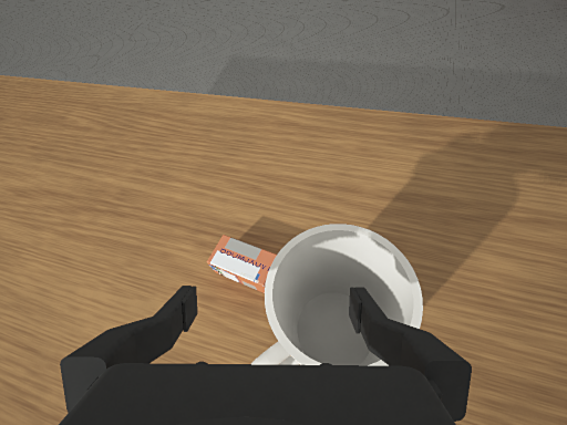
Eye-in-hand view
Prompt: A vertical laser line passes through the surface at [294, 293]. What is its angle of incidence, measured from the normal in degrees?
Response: 87 degrees

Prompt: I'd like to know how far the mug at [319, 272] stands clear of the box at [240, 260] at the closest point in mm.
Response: 29 millimeters

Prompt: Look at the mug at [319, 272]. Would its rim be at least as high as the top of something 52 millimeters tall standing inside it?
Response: yes

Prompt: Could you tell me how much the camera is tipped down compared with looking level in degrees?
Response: 57 degrees

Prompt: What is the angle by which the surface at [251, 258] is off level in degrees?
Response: 0 degrees

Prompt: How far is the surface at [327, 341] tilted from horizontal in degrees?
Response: 0 degrees

